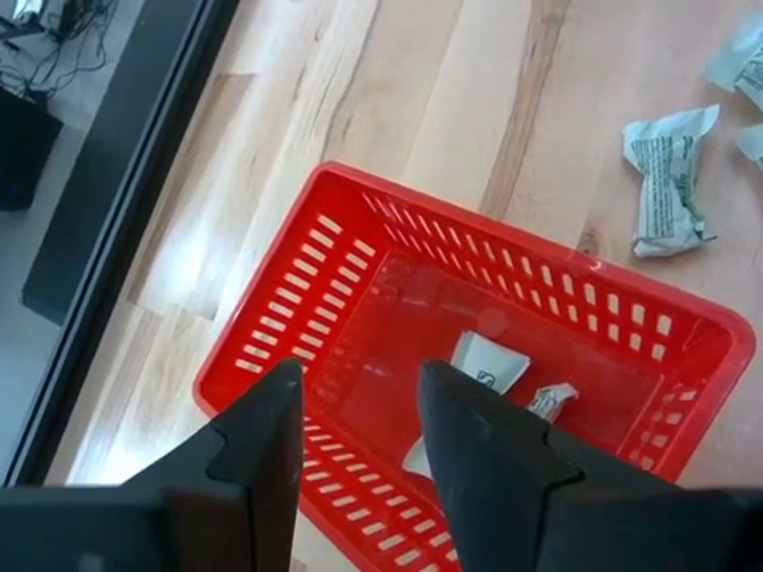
Relative to the red basket at column 395, row 270, the gripper is on the left.
Moving the packet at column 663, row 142 over to the red basket at column 395, row 270 requires a horizontal shift in the frame to the left.
